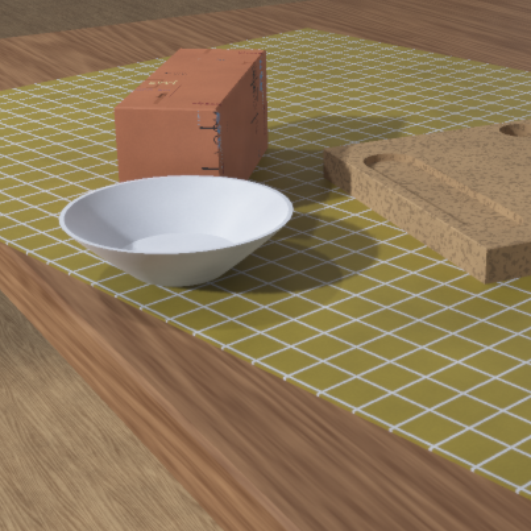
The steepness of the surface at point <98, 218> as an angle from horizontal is 43 deg.
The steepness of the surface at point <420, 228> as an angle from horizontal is 90 deg.
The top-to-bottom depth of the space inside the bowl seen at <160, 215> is 20mm.
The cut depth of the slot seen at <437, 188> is 4mm.
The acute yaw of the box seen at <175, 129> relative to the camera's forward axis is 11 deg.
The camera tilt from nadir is 68 deg.
